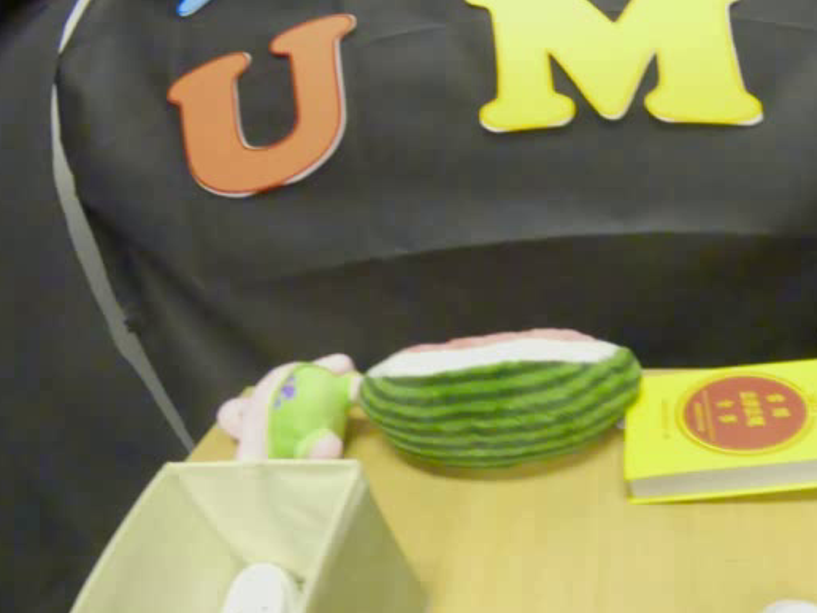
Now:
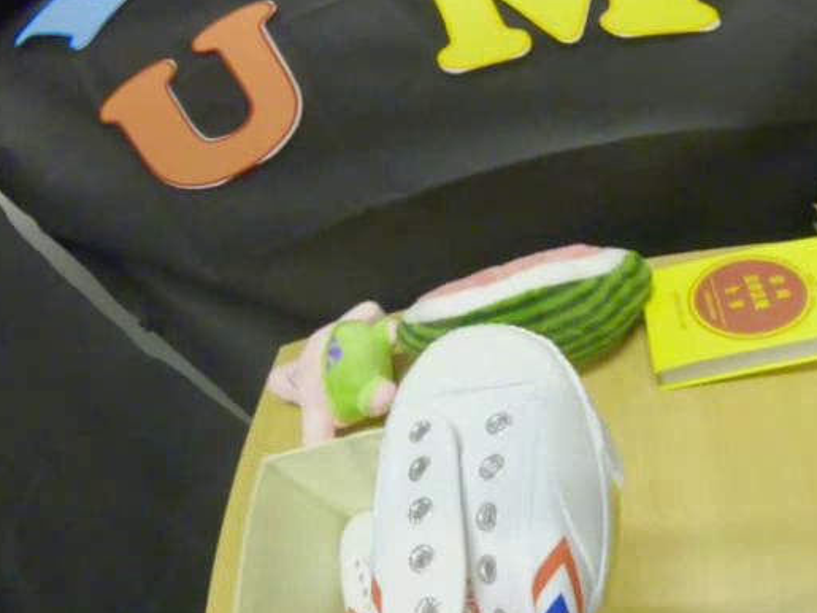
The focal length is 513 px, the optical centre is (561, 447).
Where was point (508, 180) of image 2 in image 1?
[516, 257]
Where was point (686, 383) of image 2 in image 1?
[658, 499]
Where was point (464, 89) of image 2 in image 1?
[497, 150]
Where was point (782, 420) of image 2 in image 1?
[758, 548]
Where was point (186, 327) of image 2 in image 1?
[166, 339]
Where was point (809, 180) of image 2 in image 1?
out of view
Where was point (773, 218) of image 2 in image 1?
[780, 341]
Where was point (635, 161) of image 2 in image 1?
[649, 258]
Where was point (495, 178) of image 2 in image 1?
[504, 253]
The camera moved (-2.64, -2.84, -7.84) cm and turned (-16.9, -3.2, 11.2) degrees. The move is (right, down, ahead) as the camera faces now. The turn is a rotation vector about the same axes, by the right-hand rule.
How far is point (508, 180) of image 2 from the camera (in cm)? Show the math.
Same point in image 1: (516, 257)
Lens distortion: too large to triangulate
Depth ≈ 61.1 cm
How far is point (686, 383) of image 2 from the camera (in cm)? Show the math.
Same point in image 1: (658, 499)
Lens distortion: too large to triangulate
Depth ≈ 54.6 cm
